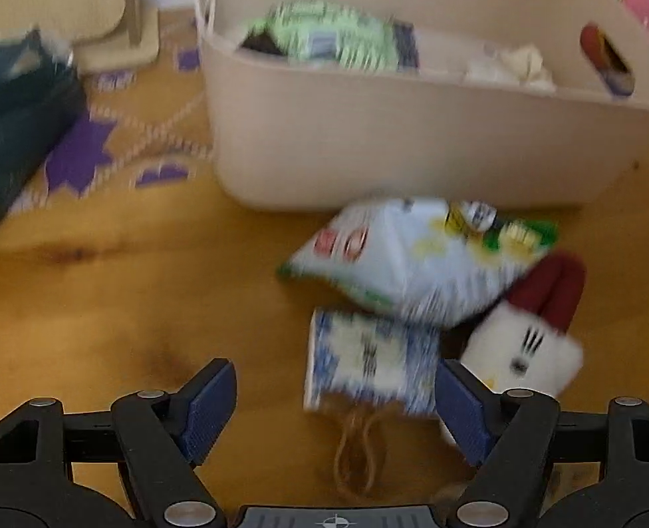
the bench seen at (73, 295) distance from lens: 0.241 m
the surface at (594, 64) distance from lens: 0.320 m
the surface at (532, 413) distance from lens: 0.089 m
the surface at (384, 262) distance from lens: 0.197 m
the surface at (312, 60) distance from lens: 0.268 m
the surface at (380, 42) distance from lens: 0.294 m
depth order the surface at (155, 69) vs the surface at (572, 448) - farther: The surface at (155, 69)
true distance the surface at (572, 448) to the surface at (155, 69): 0.353 m
